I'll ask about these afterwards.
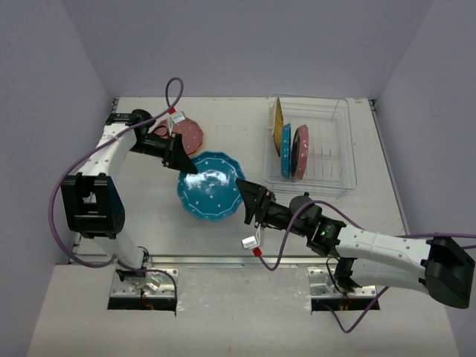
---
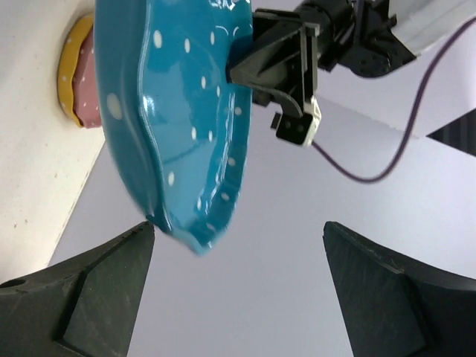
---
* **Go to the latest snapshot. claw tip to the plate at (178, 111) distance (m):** 0.07
